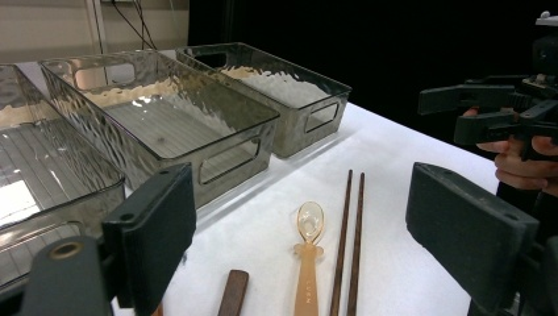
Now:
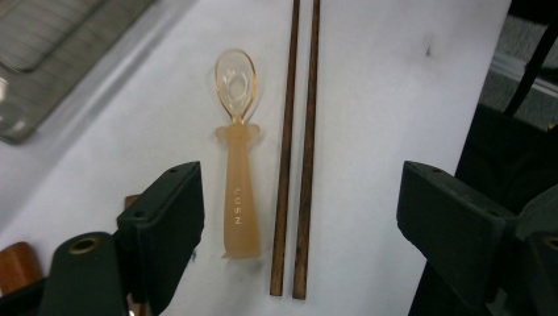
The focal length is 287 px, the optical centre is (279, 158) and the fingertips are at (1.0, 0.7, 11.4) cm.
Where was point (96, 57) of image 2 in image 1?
[226, 189]
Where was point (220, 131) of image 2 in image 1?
[297, 246]
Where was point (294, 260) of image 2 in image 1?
out of view
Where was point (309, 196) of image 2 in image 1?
[355, 304]
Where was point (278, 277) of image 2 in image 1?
out of view
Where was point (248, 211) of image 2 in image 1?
[314, 298]
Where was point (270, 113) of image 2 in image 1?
[328, 247]
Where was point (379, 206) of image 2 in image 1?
out of view
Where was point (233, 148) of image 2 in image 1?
[306, 257]
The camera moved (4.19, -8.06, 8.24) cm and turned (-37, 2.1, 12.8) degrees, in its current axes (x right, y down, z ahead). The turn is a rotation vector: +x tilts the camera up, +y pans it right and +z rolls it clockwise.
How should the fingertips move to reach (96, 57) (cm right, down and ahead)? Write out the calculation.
Same point in image 1: (226, 189)
Lens distortion: small
Without the rotation = (226, 189) rotated by (37, -2.1, -12.8) degrees = (193, 3)
Shift in x = 193 - 96 = 97 px
Pixels from centre = 193 - 279 = -86 px
Depth = (focal length * move right - pixels from centre * move ahead) / shift = (287 * 4.19 - (-86) * 8.24) / 97 = (1202.53 - (-708.64)) / 97 = 1911.17 / 97 = 19.7 cm
Right of the camera ≈ -12.7 cm
Down from the camera ≈ -7.0 cm
Offset = (right, down, depth) - fingertips = (-12.7, -7.0, 19.7) - (1.0, 0.7, 11.4) = (-13.7, -7.7, 8.3) cm
Would closing now pinch that exact spot? no
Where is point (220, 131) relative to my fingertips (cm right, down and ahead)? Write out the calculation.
Same point in image 1: (297, 246)
Lens distortion: small
Without the rotation = (297, 246) rotated by (37, -2.1, -12.8) degrees = (284, 50)
Shift in y = 50 - 131 = -81 px
Pixels from centre = 50 - 158 = -108 px
Depth = (focal length * move down - pixels from centre * move ahead) / shift = (287 * (-8.06) - (-108) * 8.24) / (-81) = (-2313.22 - (-889.92)) / (-81) = -1423.3 / (-81) = 17.6 cm
Right of the camera = (x - centre x) * depth / focal length = (220 - 279) * 17.6 / 287 = -3.6 cm
Down from the camera = (y - centre y) * depth / focal length = (131 - 158) * 17.6 / 287 = -1.7 cm
Offset = (right, down, depth) - fingertips = (-3.6, -1.7, 17.6) - (1.0, 0.7, 11.4) = (-4.6, -2.4, 6.2) cm
Would closing now pinch that exact spot? no
